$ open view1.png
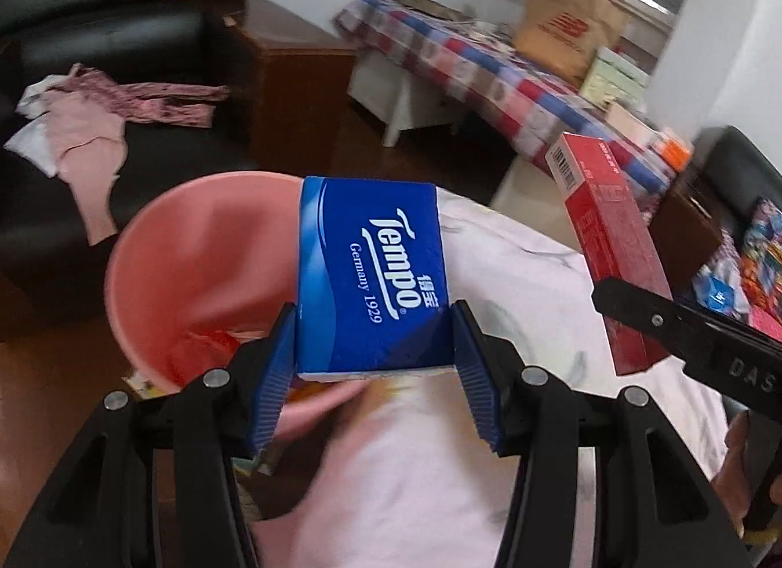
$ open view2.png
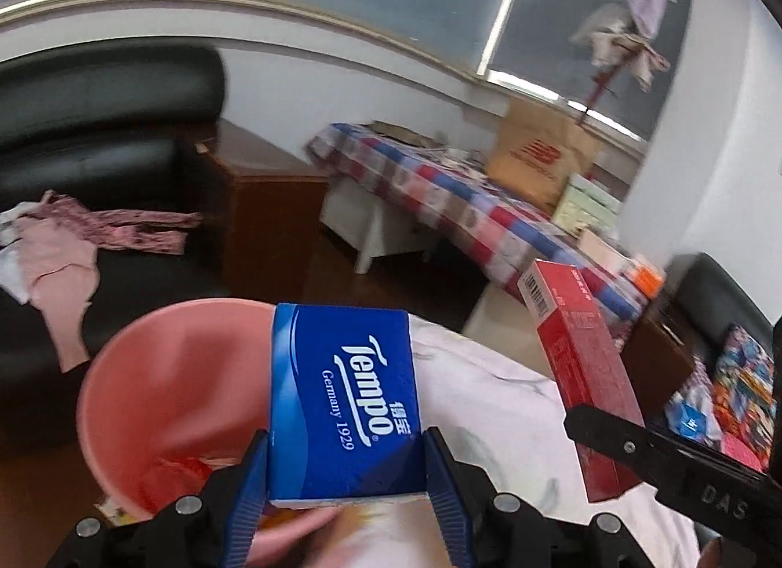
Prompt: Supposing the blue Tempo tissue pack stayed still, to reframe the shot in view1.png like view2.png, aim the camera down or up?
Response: Up

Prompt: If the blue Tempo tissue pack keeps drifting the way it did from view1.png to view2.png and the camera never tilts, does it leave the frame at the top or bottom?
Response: Bottom

